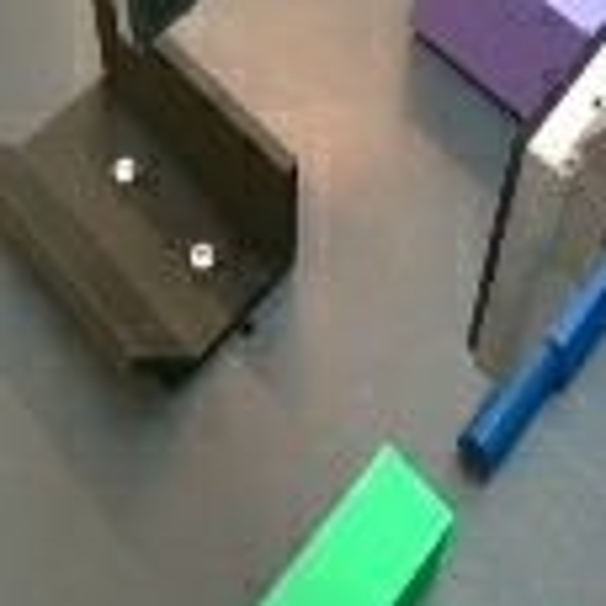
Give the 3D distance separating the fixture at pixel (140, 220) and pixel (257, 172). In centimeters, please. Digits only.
6.0
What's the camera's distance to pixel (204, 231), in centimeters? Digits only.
35.5
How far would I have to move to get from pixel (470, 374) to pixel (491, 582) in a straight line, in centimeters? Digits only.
6.5
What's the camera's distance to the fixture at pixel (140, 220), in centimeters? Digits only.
35.6
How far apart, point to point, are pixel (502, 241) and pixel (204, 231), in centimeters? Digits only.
24.1
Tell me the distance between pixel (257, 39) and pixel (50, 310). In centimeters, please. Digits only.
15.0
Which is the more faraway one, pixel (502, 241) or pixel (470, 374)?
pixel (470, 374)
